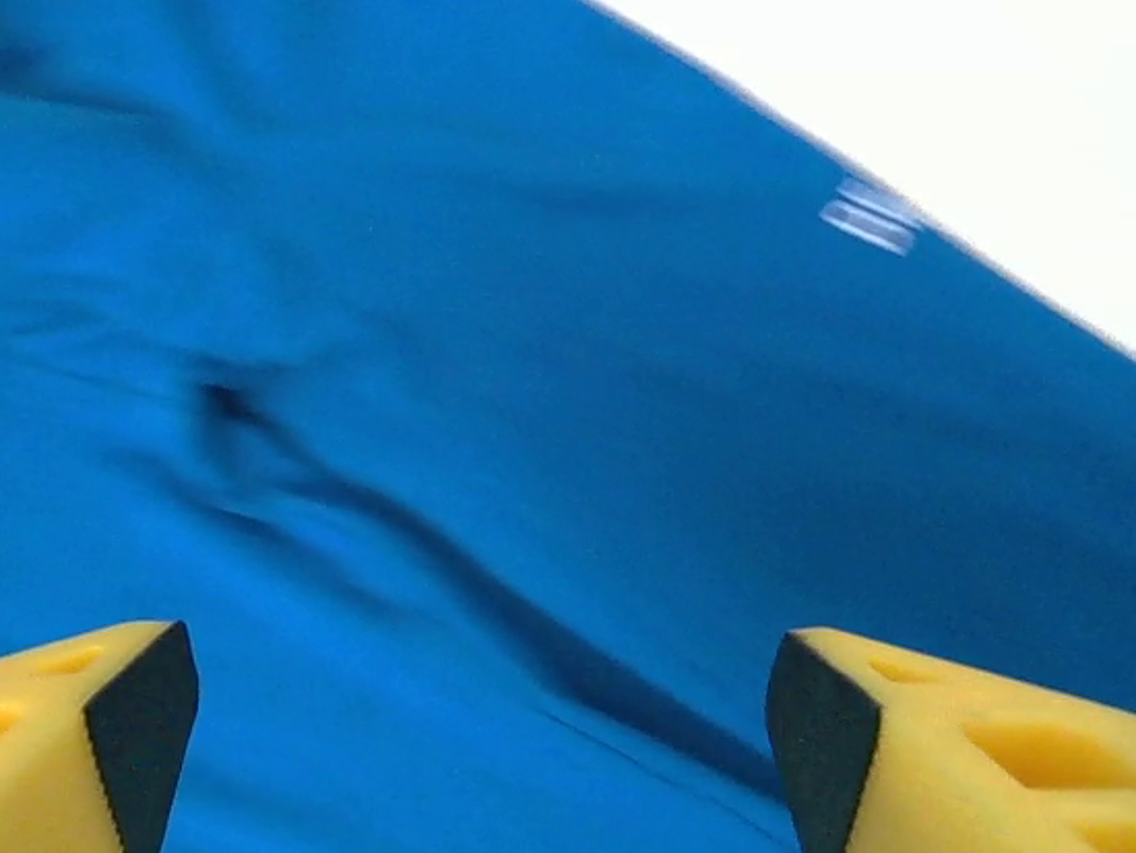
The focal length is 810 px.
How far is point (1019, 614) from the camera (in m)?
0.17
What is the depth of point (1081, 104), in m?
0.19
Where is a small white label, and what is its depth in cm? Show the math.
Pixel: (872, 213)
Edge pixels: (835, 196), (916, 237)
Span in pixels = sqrt((916 - 835)^2 + (237 - 196)^2) = 91 px
Real span ≈ 2.1 cm
Distance from the camera = focal length * real span / span in pixels = 810 * 2.1 / 91 = 18.7 cm
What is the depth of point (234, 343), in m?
0.22
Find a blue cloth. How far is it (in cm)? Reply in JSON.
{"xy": [476, 399], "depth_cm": 20.4}
